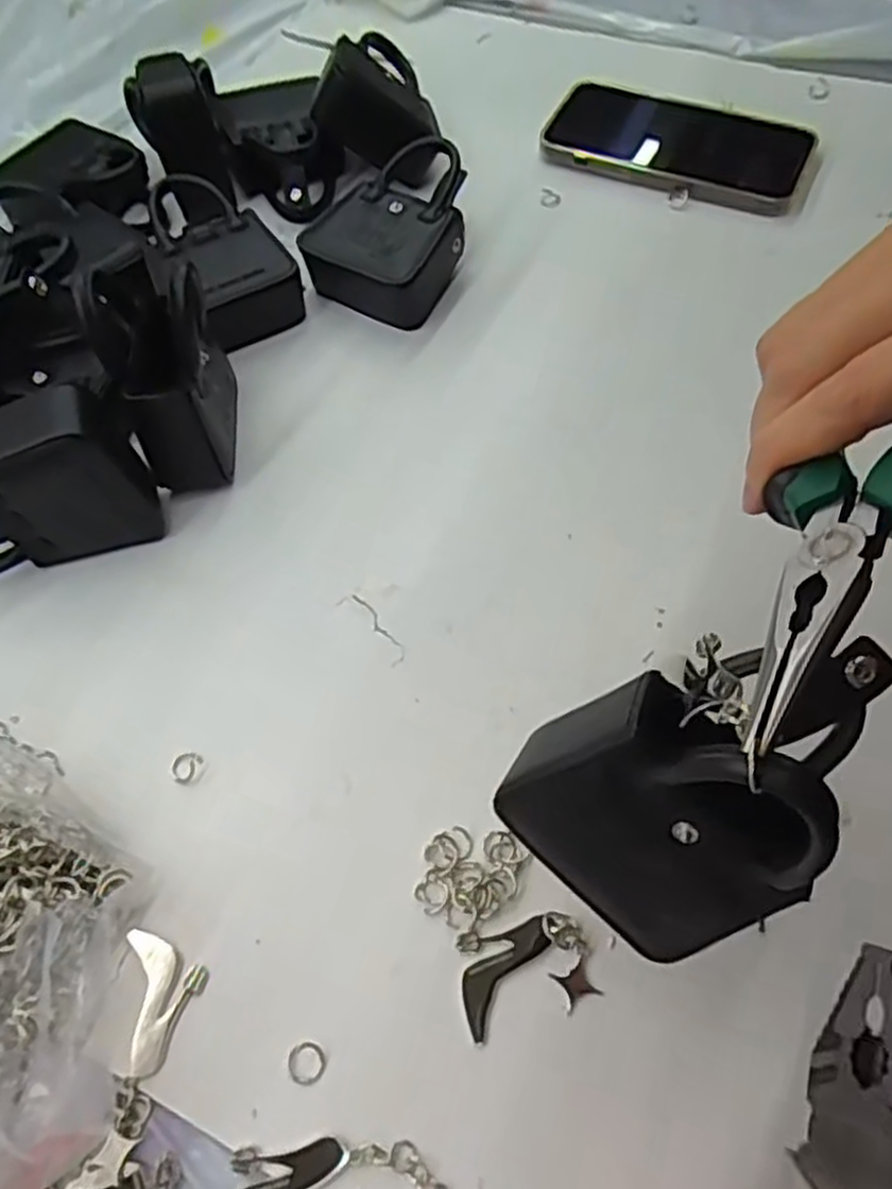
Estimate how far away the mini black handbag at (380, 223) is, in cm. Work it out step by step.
Endpoints: (413, 141), (413, 330)
Real span: about 10.7 cm
Span in the image = 330 - 141 = 189 px
Focal length: about 790 px
Distance = focal length * real span / span in the image = 790 * 10.7 / 189 = 44.7 cm
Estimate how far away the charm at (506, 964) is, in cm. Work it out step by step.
Endpoints: (461, 994), (590, 950)
Real span: about 4.8 cm
Span in the image = sqrt((590 - 461)^2 + (994 - 950)^2) = 136 px
Distance = focal length * real span / span in the image = 790 * 4.8 / 136 = 27.9 cm
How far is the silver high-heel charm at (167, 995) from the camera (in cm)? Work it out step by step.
Endpoints: (139, 929), (140, 1081)
Real span: about 5.4 cm
Span in the image = sqrt((140 - 139)^2 + (1081 - 929)^2) = 152 px
Distance = focal length * real span / span in the image = 790 * 5.4 / 152 = 28.1 cm
